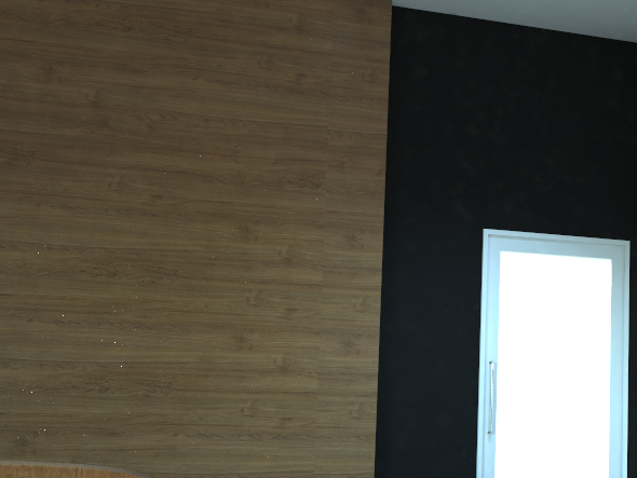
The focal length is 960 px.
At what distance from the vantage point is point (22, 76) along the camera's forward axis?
6.04 meters

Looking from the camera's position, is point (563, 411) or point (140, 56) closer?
point (140, 56)

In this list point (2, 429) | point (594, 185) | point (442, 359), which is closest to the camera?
point (2, 429)

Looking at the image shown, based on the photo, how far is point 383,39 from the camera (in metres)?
6.69

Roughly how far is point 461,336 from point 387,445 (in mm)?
931

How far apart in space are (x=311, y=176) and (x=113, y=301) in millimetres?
1535

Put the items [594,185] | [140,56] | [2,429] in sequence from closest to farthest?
1. [2,429]
2. [140,56]
3. [594,185]

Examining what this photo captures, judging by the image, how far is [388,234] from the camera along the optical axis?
21.8 ft

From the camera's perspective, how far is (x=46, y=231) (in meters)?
5.98

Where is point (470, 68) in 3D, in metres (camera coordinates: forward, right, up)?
(6.95, 1.10, 1.24)

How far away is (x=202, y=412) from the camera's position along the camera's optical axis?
6099 millimetres

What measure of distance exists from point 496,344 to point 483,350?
118 mm

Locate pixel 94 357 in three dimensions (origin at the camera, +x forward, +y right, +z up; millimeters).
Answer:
(5969, -1386, -737)

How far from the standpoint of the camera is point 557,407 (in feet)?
22.5

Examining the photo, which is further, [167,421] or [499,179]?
[499,179]

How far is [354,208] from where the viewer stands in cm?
651

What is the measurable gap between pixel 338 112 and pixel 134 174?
1438mm

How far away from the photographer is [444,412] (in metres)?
6.62

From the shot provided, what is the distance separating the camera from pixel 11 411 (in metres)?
5.81

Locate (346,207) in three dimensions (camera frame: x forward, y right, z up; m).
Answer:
(6.49, 0.19, 0.21)

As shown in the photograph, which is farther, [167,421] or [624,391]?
[624,391]

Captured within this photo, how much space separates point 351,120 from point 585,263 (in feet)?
6.84

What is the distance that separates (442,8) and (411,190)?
1.33 m
